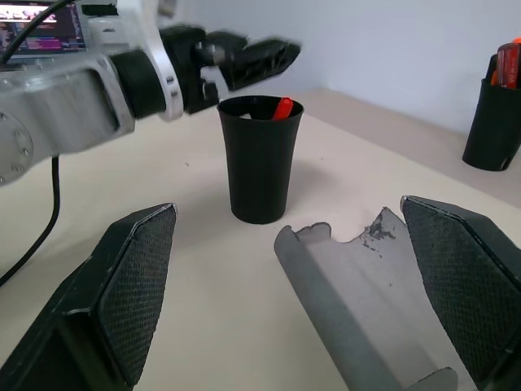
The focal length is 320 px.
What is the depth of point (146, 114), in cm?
22.4
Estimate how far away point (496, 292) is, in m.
0.06
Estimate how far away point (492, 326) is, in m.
0.06
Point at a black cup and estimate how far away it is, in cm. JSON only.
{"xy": [259, 167], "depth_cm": 28.2}
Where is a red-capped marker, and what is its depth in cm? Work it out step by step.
Position in the image: (285, 107)
Edges: (279, 120), (289, 98)
Apparent size = √((289 - 279)² + (120 - 98)²) = 24 px
Physical size ≈ 1.9 cm
Depth = focal length · physical size / apparent size = 320 · 1.9 / 24 = 25.3 cm
